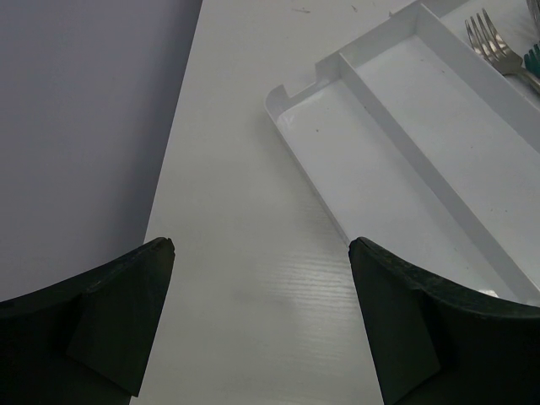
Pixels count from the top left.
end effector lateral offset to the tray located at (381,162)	10 cm right
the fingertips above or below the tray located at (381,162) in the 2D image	below
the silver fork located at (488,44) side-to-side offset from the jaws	19 cm right
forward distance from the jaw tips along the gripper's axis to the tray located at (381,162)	12 cm
